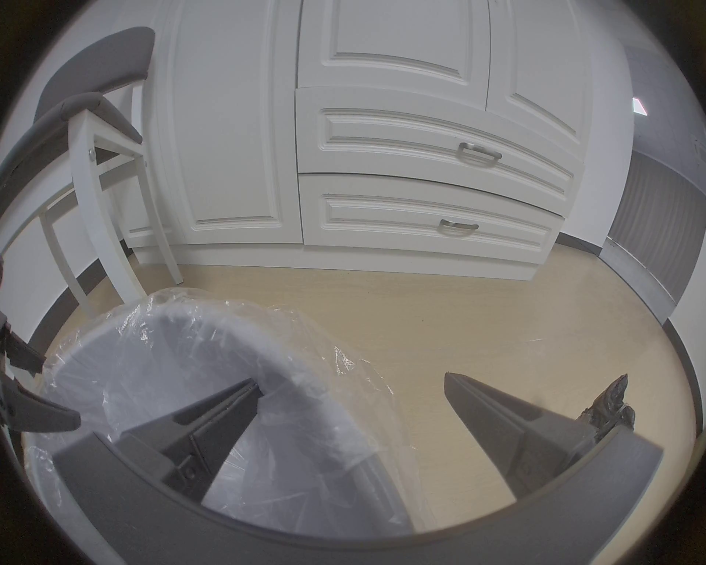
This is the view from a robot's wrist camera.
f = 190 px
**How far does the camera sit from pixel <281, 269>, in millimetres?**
547

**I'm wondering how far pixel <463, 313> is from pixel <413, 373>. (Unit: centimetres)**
22.1

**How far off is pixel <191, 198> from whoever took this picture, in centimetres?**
39.9

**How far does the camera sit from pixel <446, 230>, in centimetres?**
45.6

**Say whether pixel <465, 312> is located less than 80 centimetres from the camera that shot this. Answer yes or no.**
Yes.

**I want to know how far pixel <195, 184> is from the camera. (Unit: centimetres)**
37.7

